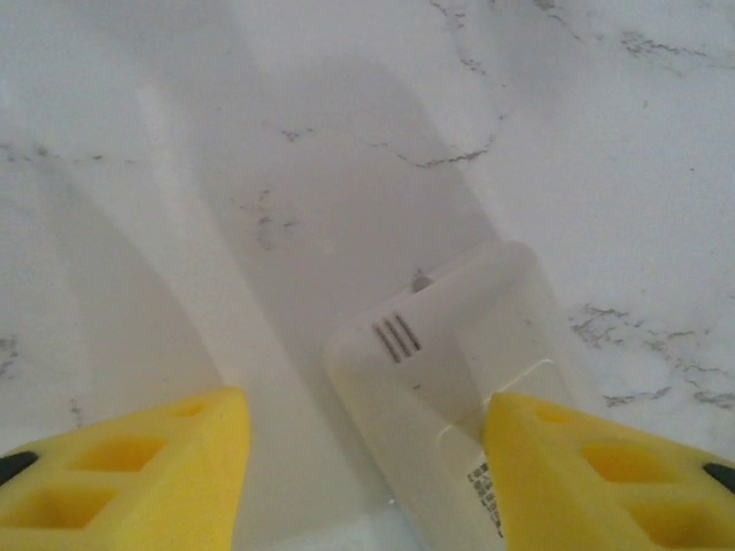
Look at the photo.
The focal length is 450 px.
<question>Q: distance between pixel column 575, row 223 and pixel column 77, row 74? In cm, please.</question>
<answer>11.8 centimetres.</answer>
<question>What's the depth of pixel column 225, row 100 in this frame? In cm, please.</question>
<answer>9.3 centimetres.</answer>
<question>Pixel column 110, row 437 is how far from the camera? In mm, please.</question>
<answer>71 millimetres.</answer>
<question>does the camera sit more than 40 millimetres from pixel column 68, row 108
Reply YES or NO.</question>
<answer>YES.</answer>
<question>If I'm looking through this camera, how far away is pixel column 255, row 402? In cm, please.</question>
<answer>9.6 centimetres.</answer>
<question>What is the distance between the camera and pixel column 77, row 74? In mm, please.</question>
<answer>85 millimetres.</answer>
